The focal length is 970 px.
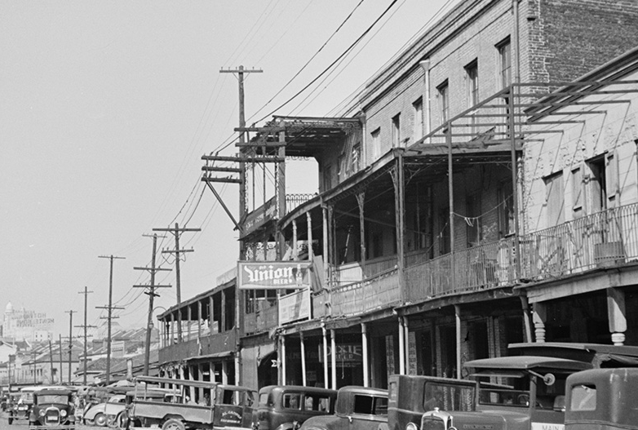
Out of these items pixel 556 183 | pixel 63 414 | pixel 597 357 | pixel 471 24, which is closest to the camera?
pixel 597 357

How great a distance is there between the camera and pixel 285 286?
106 feet

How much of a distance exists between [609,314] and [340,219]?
19948 millimetres

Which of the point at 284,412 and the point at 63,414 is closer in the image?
the point at 284,412

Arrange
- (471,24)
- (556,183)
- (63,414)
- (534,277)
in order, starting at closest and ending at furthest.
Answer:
1. (534,277)
2. (556,183)
3. (471,24)
4. (63,414)

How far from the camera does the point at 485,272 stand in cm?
2173

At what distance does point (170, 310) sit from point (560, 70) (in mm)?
48763

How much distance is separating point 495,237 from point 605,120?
5854 millimetres

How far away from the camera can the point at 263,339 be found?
135 ft

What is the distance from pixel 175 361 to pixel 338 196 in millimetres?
36074

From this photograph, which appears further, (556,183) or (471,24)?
(471,24)

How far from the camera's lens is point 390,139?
35228 mm

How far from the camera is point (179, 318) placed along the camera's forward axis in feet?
214

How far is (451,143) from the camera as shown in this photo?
23.4 metres

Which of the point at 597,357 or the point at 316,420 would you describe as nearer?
the point at 597,357

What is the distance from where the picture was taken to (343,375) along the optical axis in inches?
1643

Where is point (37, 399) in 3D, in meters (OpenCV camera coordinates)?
(-11.35, 7.43, 38.59)

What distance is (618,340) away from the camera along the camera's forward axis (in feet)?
56.5

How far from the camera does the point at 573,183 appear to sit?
22.8 meters

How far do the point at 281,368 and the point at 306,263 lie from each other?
19.3 feet

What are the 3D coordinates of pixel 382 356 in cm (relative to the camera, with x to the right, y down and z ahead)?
(232, 521, 3605)

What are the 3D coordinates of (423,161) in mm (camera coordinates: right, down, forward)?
(2699, -1391, 25285)

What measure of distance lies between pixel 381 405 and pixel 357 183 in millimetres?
8467
